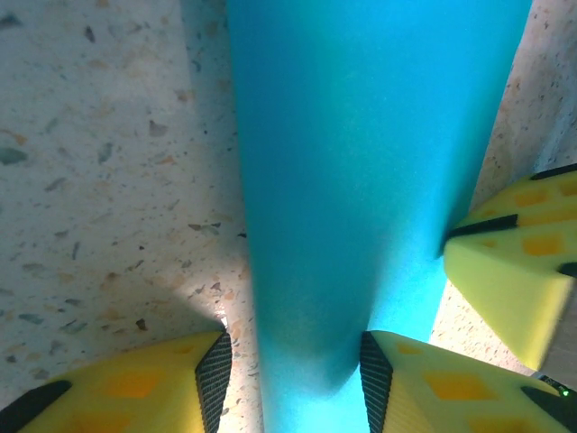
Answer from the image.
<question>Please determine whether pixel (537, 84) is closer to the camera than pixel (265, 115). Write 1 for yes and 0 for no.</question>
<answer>0</answer>
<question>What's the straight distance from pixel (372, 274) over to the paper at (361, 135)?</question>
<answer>0.044 meters</answer>
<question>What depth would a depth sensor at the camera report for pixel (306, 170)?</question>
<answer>0.075 meters</answer>
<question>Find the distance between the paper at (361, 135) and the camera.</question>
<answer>0.078 meters</answer>
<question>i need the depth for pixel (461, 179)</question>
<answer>0.108 meters</answer>
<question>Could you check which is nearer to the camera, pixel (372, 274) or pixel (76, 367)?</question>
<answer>pixel (76, 367)</answer>
